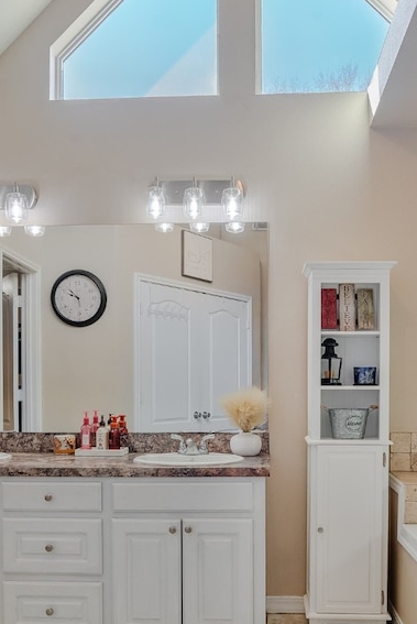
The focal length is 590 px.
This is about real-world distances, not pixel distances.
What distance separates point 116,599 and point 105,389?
106 centimetres

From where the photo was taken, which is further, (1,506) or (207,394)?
(207,394)

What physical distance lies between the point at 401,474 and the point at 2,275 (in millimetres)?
2313

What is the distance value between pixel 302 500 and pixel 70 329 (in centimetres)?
150

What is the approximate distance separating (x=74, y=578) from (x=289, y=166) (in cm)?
229

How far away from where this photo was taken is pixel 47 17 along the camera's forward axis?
3425mm

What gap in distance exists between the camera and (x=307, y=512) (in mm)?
2965

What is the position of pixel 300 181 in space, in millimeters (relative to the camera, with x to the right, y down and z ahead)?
(488, -675, 3221)

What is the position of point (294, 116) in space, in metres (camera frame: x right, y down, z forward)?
(0.45, -1.01, 3.27)

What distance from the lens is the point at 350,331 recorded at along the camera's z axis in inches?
113

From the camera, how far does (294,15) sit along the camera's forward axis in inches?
133

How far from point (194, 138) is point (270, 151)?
1.34 feet

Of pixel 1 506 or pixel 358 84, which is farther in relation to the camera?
pixel 358 84

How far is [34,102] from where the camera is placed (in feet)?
11.1

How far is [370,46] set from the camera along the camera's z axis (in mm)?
3306

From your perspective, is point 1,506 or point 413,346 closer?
point 1,506

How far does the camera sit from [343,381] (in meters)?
3.02

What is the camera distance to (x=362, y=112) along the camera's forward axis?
10.6ft

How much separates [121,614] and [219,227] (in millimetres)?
1943

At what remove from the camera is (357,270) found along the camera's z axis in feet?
9.35

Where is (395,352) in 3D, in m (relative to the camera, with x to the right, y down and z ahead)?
(0.97, 0.21, 3.05)
